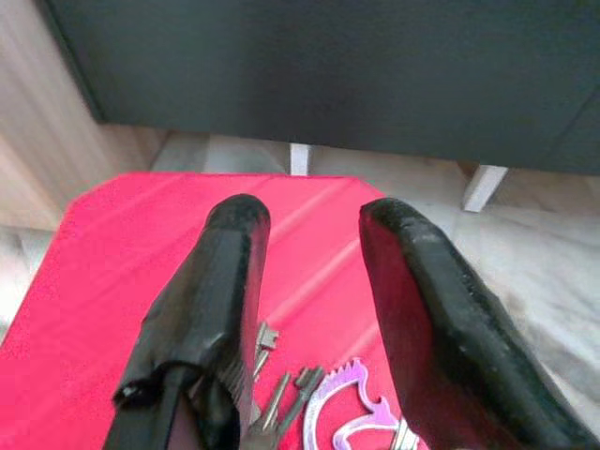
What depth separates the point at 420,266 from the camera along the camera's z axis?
0.208ft

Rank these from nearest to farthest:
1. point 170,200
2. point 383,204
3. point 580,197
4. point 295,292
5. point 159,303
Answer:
point 159,303, point 383,204, point 295,292, point 170,200, point 580,197

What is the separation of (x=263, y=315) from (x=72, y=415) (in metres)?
0.11

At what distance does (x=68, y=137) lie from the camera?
0.61 m

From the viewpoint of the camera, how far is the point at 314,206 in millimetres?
297

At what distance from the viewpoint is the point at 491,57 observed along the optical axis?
1.683 ft

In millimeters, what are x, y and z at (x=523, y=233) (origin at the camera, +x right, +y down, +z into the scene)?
(506, 34, 843)

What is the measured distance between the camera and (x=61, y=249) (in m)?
0.26

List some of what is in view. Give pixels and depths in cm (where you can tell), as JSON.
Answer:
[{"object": "keys", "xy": [301, 398], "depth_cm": 20.1}, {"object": "purple keyring charm", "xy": [342, 412]}]

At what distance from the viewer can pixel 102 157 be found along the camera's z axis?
2.326 ft

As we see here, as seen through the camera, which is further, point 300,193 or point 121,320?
point 300,193

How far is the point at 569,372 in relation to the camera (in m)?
0.66

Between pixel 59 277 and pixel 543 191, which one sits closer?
pixel 59 277

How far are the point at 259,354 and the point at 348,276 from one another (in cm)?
8.0

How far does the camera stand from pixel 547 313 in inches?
28.67

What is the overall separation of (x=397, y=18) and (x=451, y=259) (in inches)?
20.19

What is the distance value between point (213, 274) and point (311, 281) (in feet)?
0.65

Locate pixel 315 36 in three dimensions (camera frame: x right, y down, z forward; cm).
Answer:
(2.3, -25.3, 52.0)
